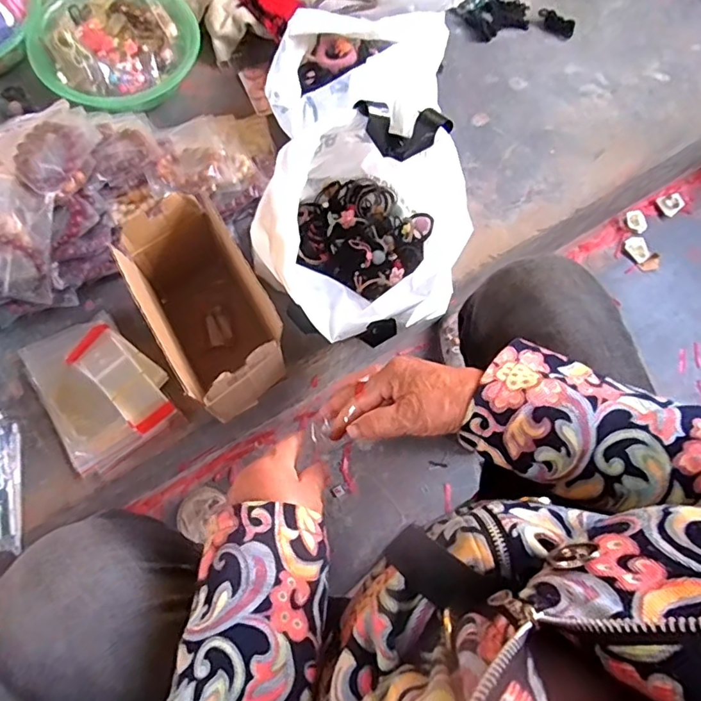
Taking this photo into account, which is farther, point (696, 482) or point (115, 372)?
point (115, 372)

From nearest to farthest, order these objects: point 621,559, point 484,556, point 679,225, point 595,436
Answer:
point 621,559 < point 484,556 < point 595,436 < point 679,225

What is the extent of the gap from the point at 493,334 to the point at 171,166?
1.557 ft

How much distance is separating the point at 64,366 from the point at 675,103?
106.0cm

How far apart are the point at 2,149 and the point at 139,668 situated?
634 millimetres

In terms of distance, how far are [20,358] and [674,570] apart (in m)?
0.727

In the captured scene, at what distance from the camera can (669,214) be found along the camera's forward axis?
3.400 feet

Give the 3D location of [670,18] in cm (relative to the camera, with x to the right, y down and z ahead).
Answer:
(58.1, -60.3, 92.7)

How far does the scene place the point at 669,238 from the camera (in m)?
1.017

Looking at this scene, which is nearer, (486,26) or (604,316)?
(604,316)

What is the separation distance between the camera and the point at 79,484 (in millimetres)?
640

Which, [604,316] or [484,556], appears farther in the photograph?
[604,316]

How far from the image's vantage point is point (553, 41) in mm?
897

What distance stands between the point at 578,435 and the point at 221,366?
47.7 centimetres

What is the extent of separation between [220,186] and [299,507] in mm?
491

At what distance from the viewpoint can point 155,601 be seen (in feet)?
1.245

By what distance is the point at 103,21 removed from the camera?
0.768 metres

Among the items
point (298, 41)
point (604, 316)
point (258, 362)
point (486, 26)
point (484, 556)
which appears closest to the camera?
point (484, 556)

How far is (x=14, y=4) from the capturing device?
28.94 inches

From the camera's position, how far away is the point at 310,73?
2.378 ft

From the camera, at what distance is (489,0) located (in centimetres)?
89.3

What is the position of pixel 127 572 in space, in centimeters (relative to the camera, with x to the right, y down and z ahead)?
(-16.8, 16.8, 38.7)

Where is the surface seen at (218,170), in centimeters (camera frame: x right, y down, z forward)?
(-17.7, -24.1, 68.4)
